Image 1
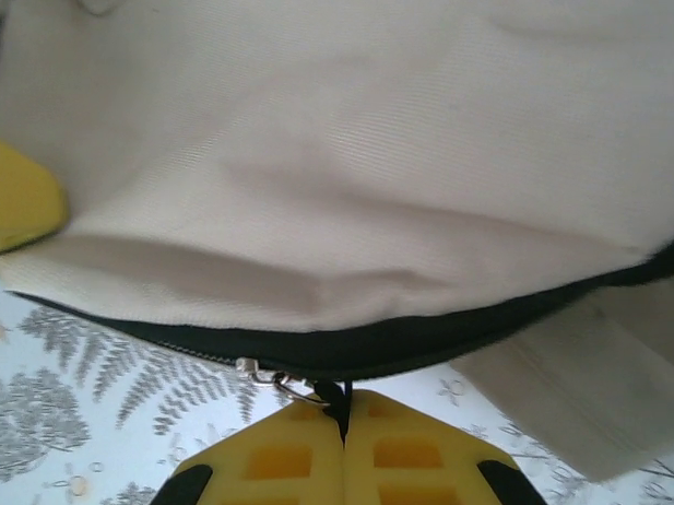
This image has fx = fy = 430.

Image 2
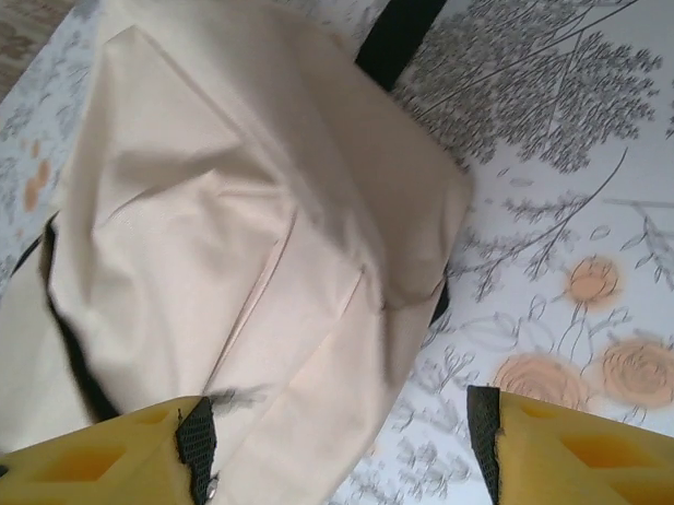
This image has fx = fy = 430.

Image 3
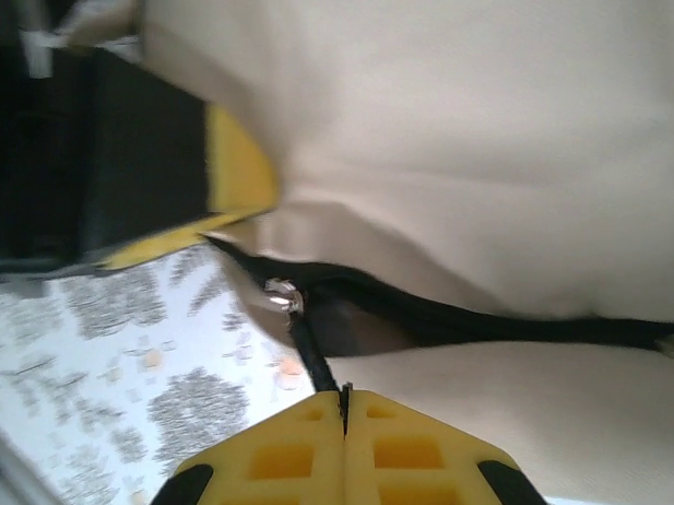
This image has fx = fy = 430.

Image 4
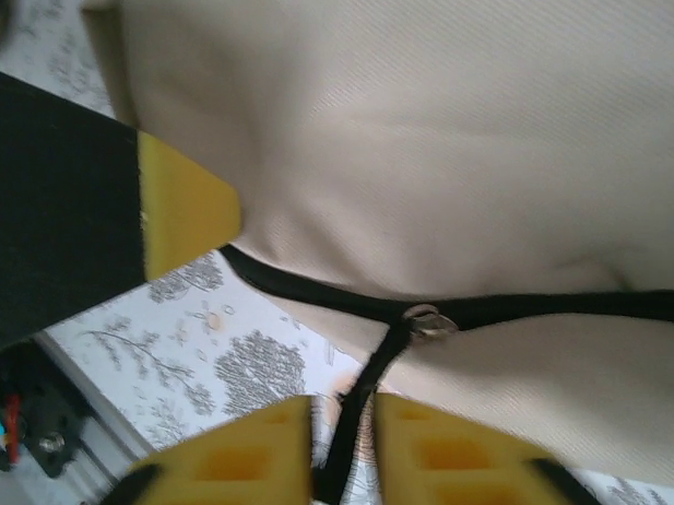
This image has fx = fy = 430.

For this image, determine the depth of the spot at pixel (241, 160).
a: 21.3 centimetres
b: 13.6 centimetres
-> a
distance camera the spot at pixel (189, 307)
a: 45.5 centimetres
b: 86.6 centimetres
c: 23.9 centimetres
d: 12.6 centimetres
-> c
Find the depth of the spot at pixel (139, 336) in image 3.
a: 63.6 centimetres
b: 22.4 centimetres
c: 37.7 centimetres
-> b
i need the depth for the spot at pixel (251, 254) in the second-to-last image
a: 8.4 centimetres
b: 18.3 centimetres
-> b
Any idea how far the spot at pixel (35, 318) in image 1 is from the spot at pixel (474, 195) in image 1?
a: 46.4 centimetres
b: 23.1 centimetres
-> b
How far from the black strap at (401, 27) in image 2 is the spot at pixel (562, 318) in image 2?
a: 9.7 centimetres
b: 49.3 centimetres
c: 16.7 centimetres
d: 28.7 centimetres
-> c
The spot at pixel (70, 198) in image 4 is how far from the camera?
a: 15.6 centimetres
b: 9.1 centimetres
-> b
